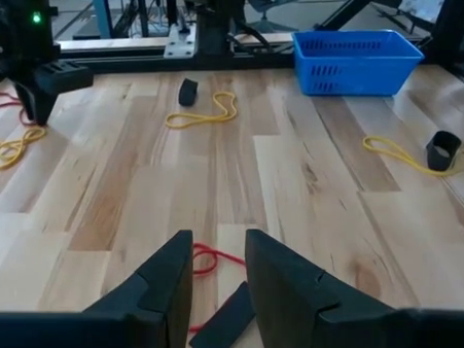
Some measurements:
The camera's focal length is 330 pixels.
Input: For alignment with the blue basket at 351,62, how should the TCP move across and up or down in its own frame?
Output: Right by 0.192 meters / up by 0.062 meters.
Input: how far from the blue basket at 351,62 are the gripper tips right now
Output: 0.410 meters.
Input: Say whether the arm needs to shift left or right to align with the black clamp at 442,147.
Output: Right.
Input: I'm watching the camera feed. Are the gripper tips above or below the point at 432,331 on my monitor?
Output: Above.
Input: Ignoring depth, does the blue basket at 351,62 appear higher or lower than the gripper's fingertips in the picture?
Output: Higher.
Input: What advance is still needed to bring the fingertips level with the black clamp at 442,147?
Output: 0.247 meters.
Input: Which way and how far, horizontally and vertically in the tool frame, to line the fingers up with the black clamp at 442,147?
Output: Right by 0.254 meters / down by 0.024 meters.
